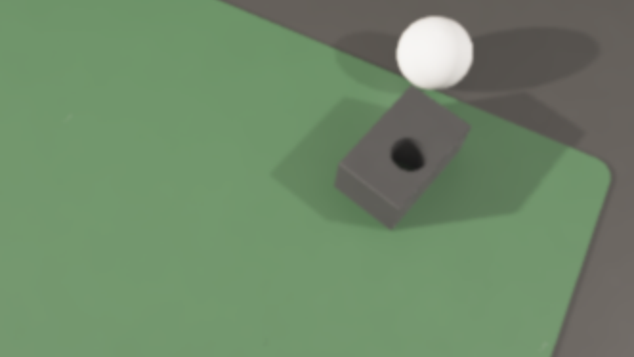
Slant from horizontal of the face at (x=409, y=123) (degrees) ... 0 deg
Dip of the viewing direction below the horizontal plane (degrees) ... 66 deg
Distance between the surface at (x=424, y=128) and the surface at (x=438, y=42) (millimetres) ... 52 mm
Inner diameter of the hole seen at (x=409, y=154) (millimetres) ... 20 mm
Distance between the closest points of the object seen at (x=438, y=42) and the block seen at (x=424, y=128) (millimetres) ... 11 mm
